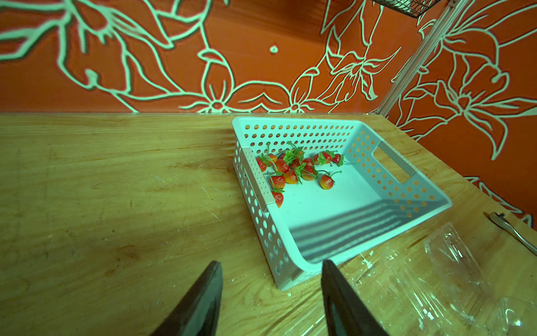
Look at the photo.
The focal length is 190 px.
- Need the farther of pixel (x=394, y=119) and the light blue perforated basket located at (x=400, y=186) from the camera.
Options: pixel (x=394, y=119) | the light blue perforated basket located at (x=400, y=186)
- pixel (x=394, y=119)
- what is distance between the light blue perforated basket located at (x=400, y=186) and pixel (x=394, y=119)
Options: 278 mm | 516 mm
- 516 mm
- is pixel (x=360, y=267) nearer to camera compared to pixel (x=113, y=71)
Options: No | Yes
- Yes
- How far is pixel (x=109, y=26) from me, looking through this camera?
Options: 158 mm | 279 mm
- 279 mm
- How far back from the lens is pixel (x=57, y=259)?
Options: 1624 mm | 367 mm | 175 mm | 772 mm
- 175 mm
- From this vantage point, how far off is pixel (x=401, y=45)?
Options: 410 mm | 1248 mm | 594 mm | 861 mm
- 594 mm
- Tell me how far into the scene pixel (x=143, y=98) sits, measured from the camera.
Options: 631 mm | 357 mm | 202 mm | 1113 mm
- 357 mm
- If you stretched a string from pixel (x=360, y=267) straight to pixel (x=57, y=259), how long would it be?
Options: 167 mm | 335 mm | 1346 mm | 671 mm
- 335 mm
